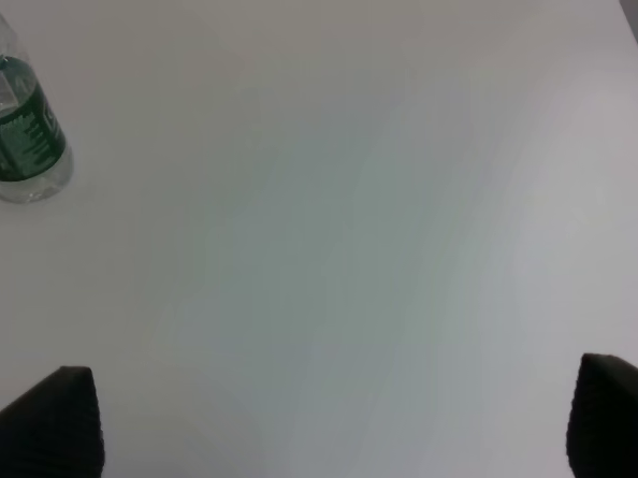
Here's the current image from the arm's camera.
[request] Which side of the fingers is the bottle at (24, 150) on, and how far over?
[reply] 16.3 cm to the left
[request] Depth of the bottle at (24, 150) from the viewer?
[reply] about 35.5 cm
